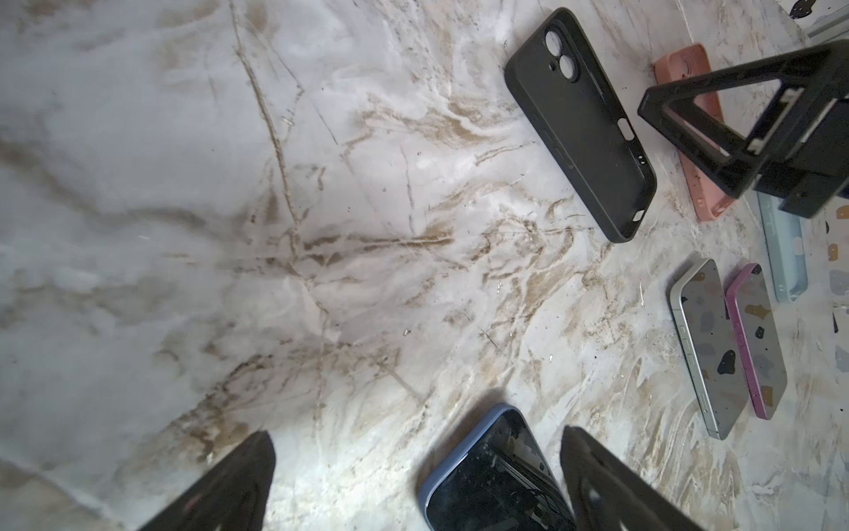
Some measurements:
To measure how far the purple-edged phone at (x=758, y=340) is from the gripper, holding the tape's zero end at the gripper, which way would the tape run as seen from the camera, left or right? Right
A crop window starts centred on the image; to bring it closer to the purple-edged phone at (x=758, y=340), should it slide right or left? Right
